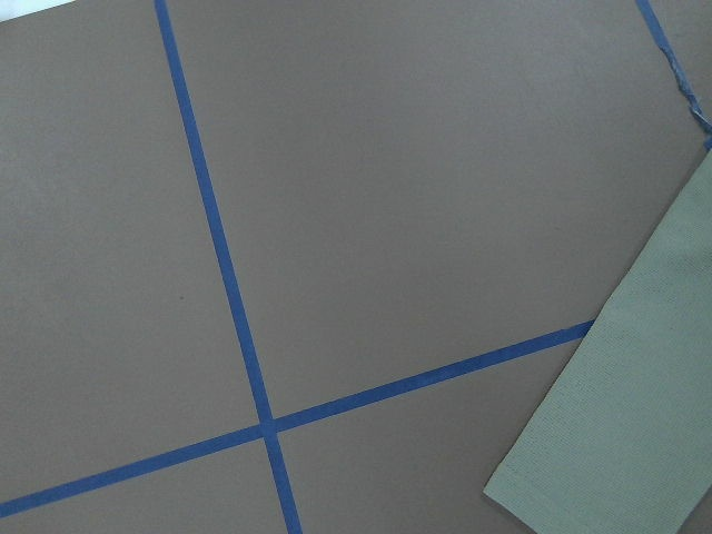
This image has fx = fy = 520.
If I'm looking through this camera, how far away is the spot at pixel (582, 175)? Maybe 413 mm.
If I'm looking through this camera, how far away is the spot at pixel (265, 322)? Maybe 395 mm.
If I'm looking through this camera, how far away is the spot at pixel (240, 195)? Maybe 415 mm.
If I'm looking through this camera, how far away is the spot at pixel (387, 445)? Maybe 376 mm.
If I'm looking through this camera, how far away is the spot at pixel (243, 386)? Maybe 386 mm.
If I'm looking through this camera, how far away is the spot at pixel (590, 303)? Maybe 394 mm.
